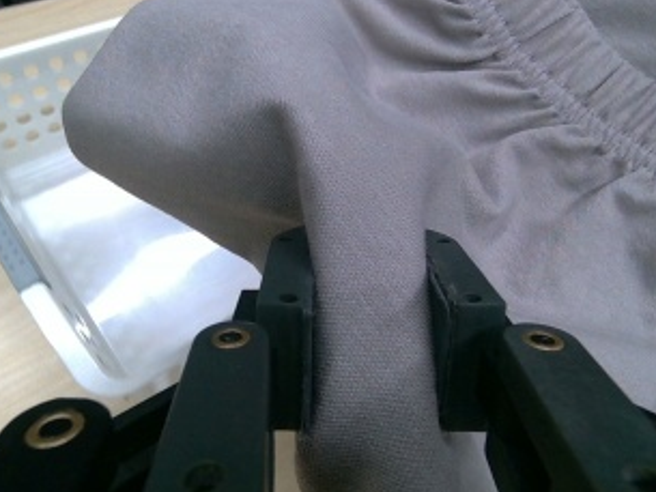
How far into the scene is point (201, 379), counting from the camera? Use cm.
6.3 centimetres.
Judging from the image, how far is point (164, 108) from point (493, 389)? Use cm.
9.4 centimetres.
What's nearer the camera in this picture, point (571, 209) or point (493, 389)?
Point (493, 389).
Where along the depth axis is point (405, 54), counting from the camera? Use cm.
16.9 centimetres.
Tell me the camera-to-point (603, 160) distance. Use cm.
16.5 centimetres.
